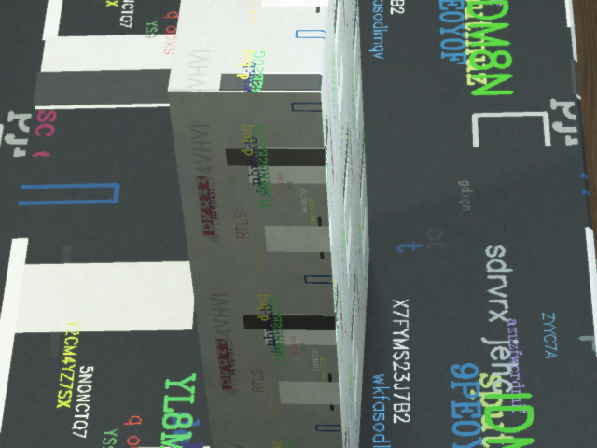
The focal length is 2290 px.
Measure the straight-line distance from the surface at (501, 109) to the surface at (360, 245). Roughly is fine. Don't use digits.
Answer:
Eighteen centimetres.
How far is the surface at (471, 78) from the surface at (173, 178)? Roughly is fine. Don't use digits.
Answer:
Seventeen centimetres.
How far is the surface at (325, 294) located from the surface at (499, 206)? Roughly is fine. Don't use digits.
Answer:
Thirty centimetres.
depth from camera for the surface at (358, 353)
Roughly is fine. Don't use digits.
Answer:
One hundred one centimetres.
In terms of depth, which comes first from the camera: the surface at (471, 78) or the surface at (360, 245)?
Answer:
The surface at (360, 245).
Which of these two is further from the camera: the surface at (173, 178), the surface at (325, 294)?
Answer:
The surface at (173, 178).
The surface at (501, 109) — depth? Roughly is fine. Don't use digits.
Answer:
One hundred sixteen centimetres.
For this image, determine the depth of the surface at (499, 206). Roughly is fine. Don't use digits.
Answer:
One hundred twelve centimetres.
